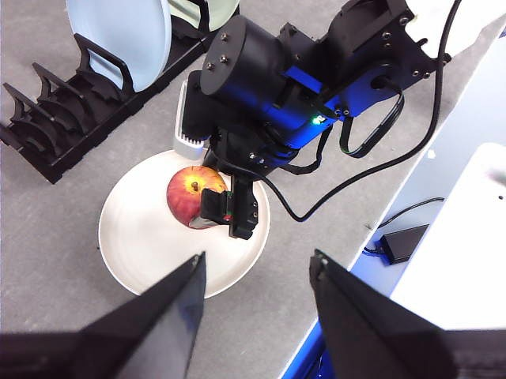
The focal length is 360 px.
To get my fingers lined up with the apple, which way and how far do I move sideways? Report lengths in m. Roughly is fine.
0.07 left
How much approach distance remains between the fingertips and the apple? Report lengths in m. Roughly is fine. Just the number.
0.20
